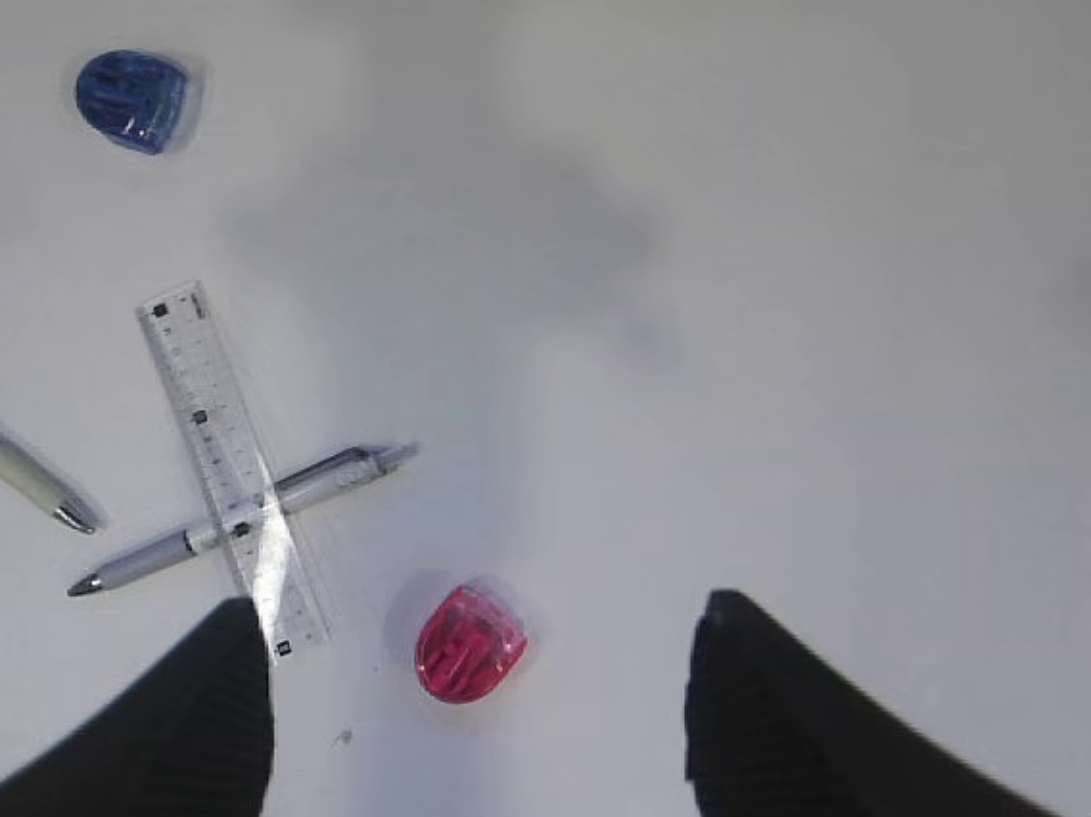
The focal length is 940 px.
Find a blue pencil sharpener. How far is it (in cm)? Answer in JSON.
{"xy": [135, 100], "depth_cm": 38.7}
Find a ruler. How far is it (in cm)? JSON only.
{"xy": [229, 463], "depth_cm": 38.7}
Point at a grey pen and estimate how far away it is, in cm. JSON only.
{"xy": [236, 522], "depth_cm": 38.2}
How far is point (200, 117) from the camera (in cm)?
40.1
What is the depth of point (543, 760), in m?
0.373
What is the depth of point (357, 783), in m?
0.379
